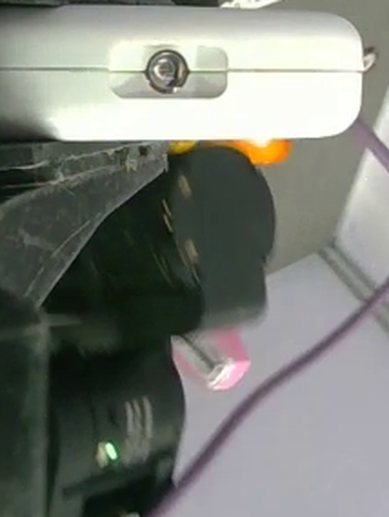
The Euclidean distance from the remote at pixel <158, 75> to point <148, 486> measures 28.2 cm.
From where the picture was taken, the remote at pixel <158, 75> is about 9.4 cm away.
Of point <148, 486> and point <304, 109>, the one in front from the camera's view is point <304, 109>.
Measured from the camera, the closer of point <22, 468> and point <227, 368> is point <22, 468>.
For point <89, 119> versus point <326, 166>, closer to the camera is point <89, 119>.
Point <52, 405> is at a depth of 31.0 cm.
